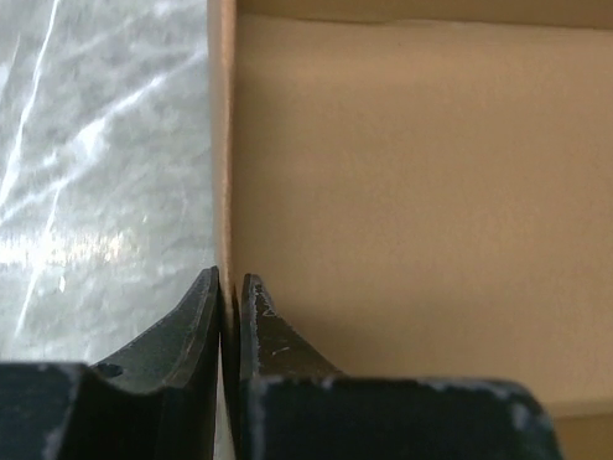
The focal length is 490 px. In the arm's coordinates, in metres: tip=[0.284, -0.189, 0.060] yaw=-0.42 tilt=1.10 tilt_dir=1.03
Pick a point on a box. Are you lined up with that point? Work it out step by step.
Box: at (431, 93)
Spot straight below the gripper: (215, 293)
Gap right in the image ≈ 0.093 m
Gap up in the image ≈ 0.090 m
Image right, in the arm's axes = (cos(yaw), sin(yaw)) = (cos(-0.42), sin(-0.42)) = (0.913, -0.408)
Image up, in the arm's axes = (-sin(yaw), cos(yaw)) = (0.408, 0.913)
Move = gap right × image right + gap up × image up = 0.093 × (0.913, -0.408) + 0.090 × (0.408, 0.913) = (0.122, 0.044) m
Goal = tip + move = (0.284, -0.189) + (0.122, 0.044) = (0.406, -0.145) m
Length of the move = √(0.122² + 0.044²) = 0.130 m
Lined up (within 0.02 m)? 0.130 ≥ 0.02, so no
